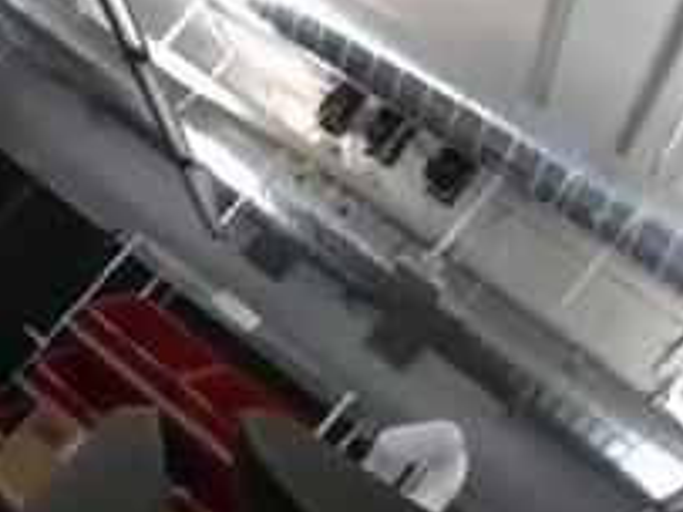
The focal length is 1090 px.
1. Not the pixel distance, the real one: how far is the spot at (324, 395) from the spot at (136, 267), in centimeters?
99.0 centimeters.
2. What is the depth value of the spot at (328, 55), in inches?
158.4 inches.
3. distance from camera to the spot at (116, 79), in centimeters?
473.4 centimeters.
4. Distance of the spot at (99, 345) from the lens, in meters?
4.500 meters.
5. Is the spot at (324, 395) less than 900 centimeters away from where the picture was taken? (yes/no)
Yes.
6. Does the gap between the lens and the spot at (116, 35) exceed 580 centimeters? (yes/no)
No.
